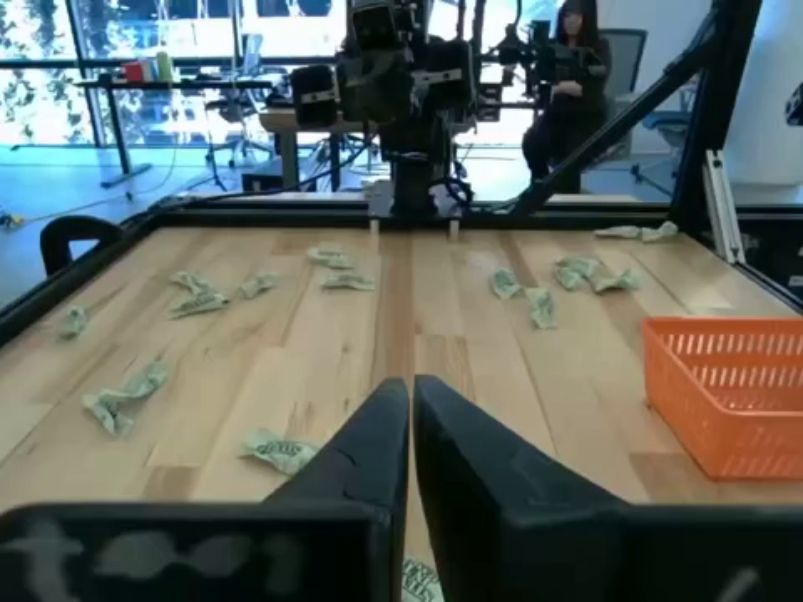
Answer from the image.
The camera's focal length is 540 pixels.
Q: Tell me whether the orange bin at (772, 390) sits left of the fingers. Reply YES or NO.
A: NO
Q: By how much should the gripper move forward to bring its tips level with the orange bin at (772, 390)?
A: about 249 millimeters
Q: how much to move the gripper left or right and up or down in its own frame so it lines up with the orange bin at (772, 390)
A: right: 284 millimeters, then down: 134 millimeters
